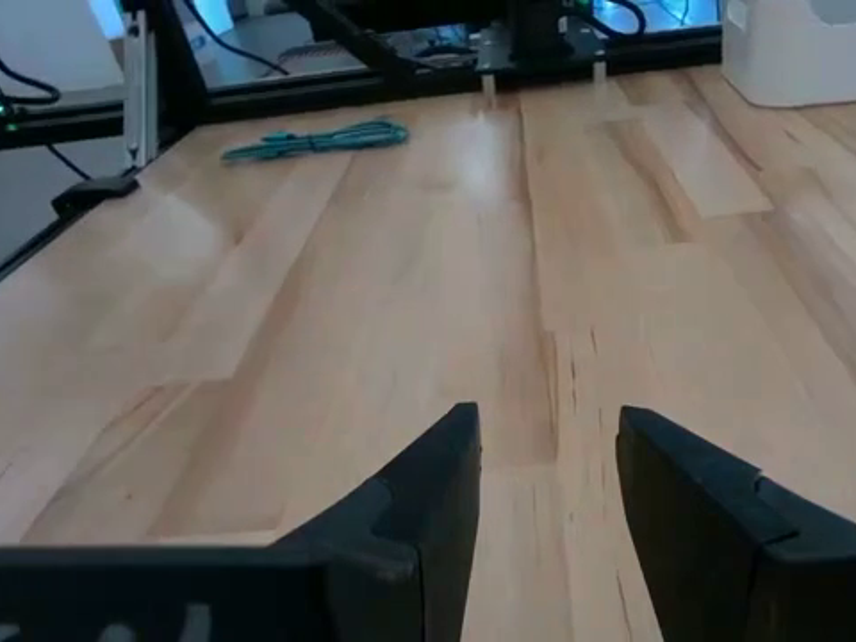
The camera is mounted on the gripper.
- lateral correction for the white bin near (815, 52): right
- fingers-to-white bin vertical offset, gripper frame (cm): up: 9.3
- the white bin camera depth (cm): 41.1
